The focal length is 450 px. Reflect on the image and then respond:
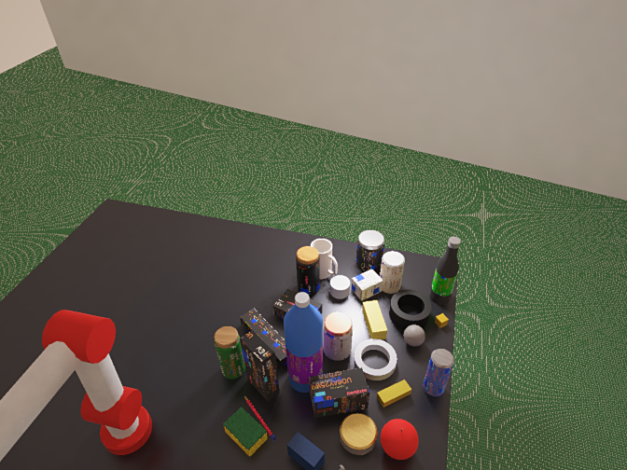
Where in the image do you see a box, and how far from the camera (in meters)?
(367,284), 1.336 meters

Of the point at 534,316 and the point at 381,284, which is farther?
the point at 534,316

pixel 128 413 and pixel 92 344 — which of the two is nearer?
pixel 92 344

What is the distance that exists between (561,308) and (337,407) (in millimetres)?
1751

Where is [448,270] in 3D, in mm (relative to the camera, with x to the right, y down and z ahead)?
(373, 100, 1247)

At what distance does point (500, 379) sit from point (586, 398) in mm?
352

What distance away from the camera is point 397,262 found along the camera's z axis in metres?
1.303

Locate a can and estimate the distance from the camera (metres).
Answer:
[438,372], 1.048 metres

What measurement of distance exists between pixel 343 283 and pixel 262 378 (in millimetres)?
410

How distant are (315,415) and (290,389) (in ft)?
0.328

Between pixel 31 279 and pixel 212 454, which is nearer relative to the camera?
pixel 212 454

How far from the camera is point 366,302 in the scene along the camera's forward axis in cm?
129.7

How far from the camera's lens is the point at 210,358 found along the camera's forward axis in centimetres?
121.0

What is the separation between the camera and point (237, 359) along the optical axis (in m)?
1.114

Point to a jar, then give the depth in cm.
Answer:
(229, 352), 108.3 cm

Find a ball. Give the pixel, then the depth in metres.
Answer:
(414, 336), 1.196 metres

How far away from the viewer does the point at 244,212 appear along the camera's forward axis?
2957 millimetres

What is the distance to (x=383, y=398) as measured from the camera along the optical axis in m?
1.094

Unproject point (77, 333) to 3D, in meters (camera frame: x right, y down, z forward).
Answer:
(-0.419, 0.175, 0.801)

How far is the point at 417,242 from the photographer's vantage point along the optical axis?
8.893 feet

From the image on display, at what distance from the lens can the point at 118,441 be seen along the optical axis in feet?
3.314
